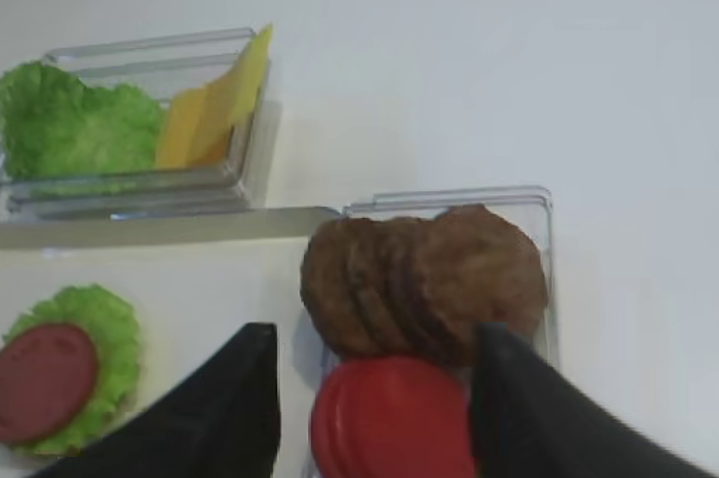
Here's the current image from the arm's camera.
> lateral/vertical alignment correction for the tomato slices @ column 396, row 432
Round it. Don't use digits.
right by zero inches, down by six inches
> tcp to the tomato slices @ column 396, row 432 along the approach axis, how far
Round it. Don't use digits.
seven inches
